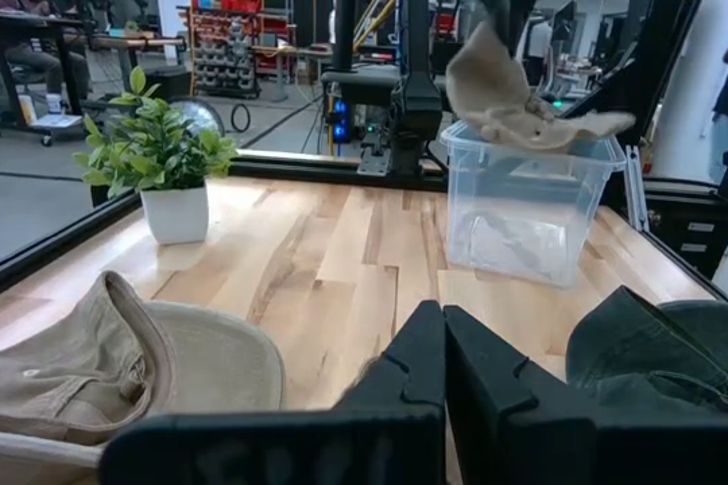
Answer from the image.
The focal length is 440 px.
[request] Would a small pan to the right move the bin at pixel (508, 221) closer to the edge of the picture?
[reply] No.
[request] Does dragging the bin at pixel (508, 221) rightward take it away from the middle of the image?
[reply] Yes.
[request] Sweeping your eyes across from the left edge, would the tan hat at pixel (135, 359) be seen before or after the midpoint?
[reply] Before.
